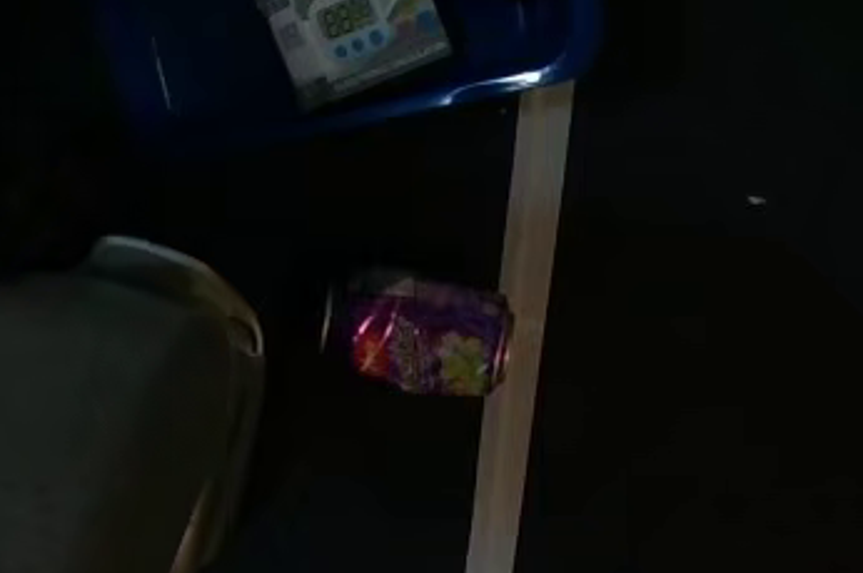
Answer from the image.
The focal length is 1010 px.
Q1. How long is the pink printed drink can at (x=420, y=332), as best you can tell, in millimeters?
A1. 89 millimeters

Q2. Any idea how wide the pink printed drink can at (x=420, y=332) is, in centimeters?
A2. 5.8 centimeters

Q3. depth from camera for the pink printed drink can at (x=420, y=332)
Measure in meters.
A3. 0.493 meters

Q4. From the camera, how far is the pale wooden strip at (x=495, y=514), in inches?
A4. 22.3 inches

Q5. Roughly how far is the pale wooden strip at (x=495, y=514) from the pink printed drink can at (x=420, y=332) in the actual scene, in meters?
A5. 0.125 meters

